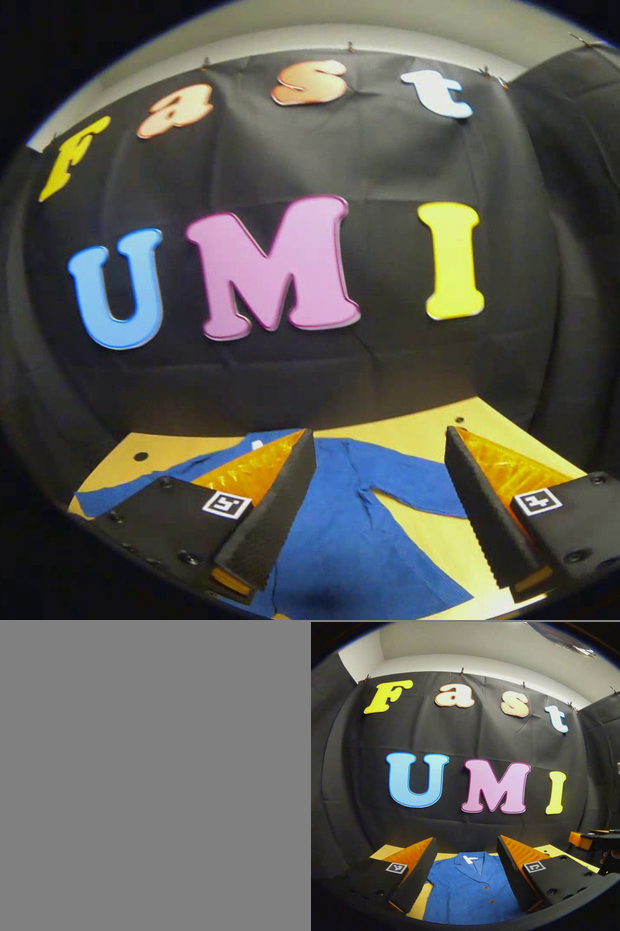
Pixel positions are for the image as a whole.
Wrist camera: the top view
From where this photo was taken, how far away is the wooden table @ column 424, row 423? ~23.5 in
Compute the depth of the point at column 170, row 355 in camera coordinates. ~25.2 in
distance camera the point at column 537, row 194 ~21.8 in
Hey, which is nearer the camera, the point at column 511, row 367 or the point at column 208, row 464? The point at column 208, row 464
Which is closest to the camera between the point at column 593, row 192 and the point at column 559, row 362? The point at column 593, row 192
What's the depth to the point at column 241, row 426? ~27.0 in
